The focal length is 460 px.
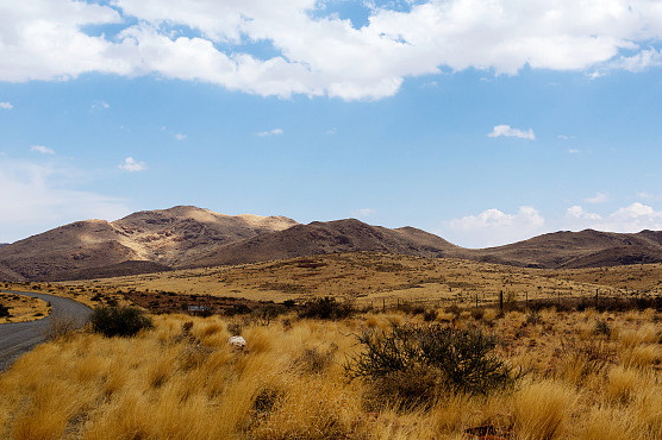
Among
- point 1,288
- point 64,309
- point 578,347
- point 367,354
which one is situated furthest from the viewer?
point 1,288

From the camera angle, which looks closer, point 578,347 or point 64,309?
point 578,347

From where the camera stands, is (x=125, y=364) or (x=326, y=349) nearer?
(x=125, y=364)

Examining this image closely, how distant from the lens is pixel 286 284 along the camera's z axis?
259ft

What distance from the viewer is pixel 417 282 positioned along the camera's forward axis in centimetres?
7009

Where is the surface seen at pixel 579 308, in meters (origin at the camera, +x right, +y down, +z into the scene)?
(12.64, 4.56, 22.12)

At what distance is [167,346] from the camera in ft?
40.8

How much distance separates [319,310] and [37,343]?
12098mm

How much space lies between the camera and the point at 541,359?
10.1 m

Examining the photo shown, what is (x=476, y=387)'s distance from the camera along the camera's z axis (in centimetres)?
706

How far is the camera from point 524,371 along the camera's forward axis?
8.24m

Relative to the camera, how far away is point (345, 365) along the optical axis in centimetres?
903

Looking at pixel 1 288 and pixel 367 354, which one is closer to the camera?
pixel 367 354

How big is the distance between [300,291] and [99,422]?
6607 centimetres

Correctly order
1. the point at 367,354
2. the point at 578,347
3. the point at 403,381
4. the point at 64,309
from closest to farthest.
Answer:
the point at 403,381 < the point at 367,354 < the point at 578,347 < the point at 64,309

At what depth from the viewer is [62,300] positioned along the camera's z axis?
177 feet

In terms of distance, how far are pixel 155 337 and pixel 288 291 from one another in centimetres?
5629

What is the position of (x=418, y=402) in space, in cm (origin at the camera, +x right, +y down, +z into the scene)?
(130, 271, 656)

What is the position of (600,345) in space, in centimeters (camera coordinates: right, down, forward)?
(717, 336, 1146)

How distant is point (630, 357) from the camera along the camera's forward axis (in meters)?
9.65

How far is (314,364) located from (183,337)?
718 cm

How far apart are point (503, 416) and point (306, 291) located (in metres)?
65.5

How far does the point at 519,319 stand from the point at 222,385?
49.3ft
